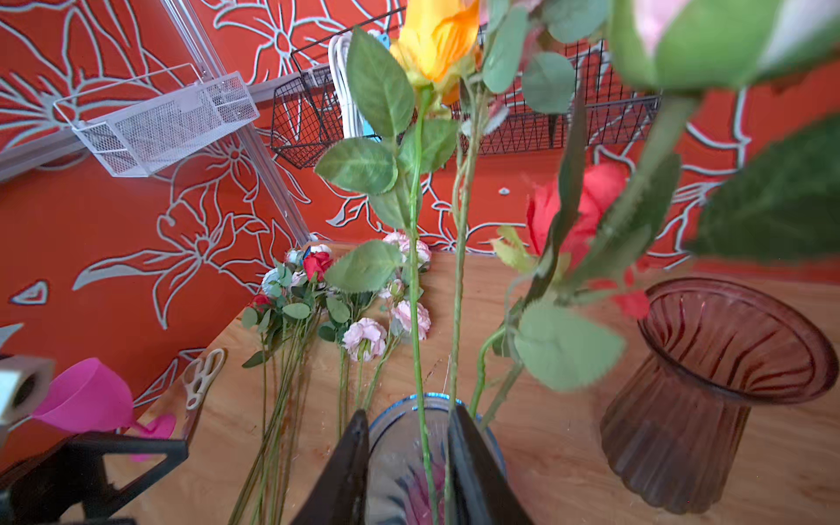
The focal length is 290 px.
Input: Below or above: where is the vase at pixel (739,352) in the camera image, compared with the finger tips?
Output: Above.
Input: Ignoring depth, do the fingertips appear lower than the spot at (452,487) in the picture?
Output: No.
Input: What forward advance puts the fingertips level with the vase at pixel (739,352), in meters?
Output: Around 0.113 meters.
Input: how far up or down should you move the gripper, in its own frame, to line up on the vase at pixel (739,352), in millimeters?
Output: 77 millimeters down.
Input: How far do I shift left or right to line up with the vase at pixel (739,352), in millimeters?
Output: 255 millimeters right.
